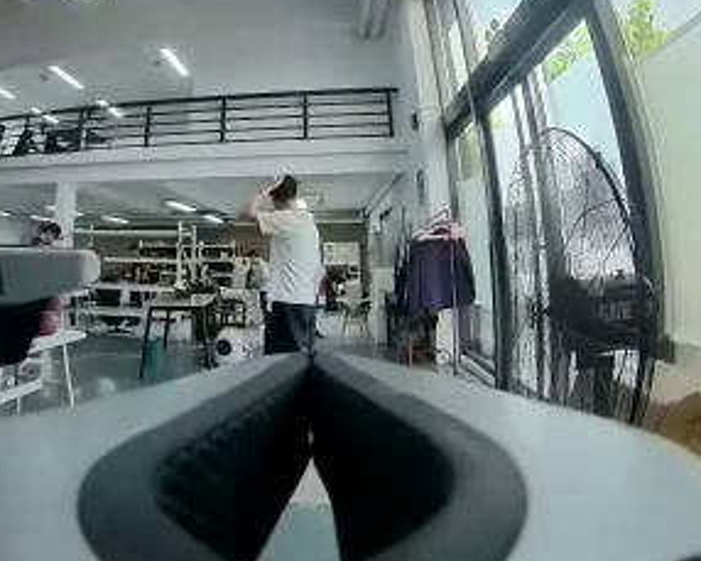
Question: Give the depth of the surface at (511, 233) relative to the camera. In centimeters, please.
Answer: 277.9

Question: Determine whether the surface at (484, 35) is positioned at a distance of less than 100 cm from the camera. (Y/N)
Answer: N

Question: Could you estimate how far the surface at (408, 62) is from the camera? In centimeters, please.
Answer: 398.1

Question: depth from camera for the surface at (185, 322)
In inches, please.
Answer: 195.6

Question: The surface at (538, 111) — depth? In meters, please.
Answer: 2.108

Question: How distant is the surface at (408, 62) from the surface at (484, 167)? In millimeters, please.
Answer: 2043

